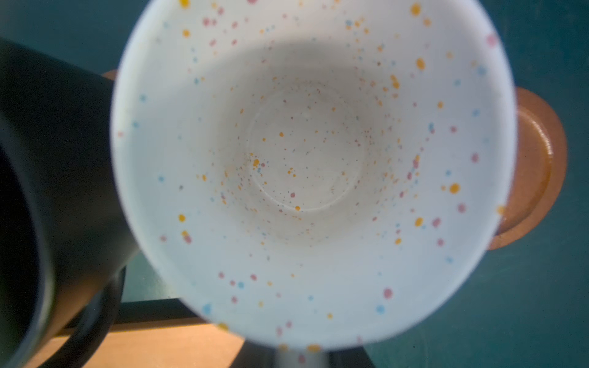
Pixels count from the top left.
Input: Report the depth difference of the surface at (129, 343) with respect to the surface at (121, 47). Use meters.
Output: 0.033
Input: Report the depth difference of the surface at (526, 270) with respect to the surface at (539, 149). Use meters.
Output: 0.026
Input: which is deeper the surface at (82, 55) or the surface at (167, 344)
Output: surface at (167, 344)
Input: Tell me how far into the scene the surface at (173, 304) sits, measured from the camera. Use meters.
Output: 0.166
Input: Distance of the surface at (167, 344) relative to the surface at (173, 304)? Use meters.
Output: 0.035
